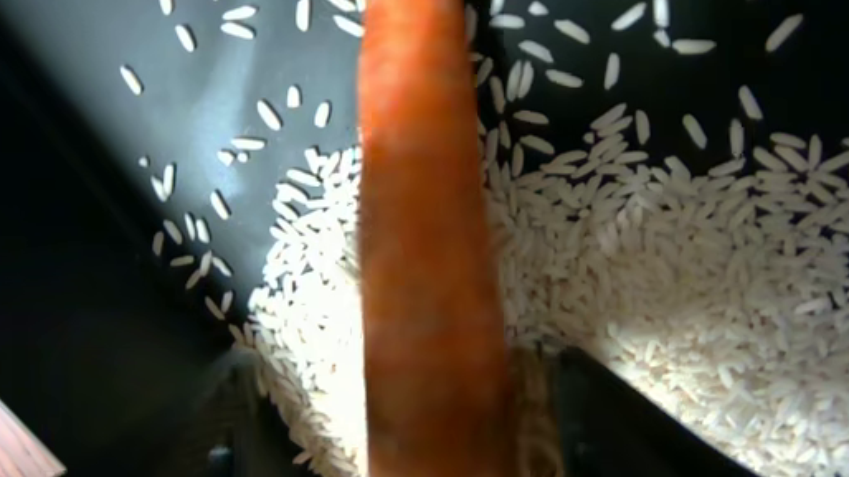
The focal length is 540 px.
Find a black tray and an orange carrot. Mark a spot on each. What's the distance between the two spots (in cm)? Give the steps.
Black tray: pixel (70, 220), depth ~ 11.6 cm
Orange carrot: pixel (428, 203), depth ~ 8.3 cm
Gap in the image plane ~ 7.7 cm
Depth gap = 11.6 - 8.3 = 3.3 cm
Total distance = sqrt(gap in the image plane**2 + depth gap**2) = sqrt(7.7**2 + 3.3**2) = 8.4 cm
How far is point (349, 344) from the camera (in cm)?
12.8
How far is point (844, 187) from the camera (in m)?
0.099
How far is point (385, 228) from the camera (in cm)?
8.5
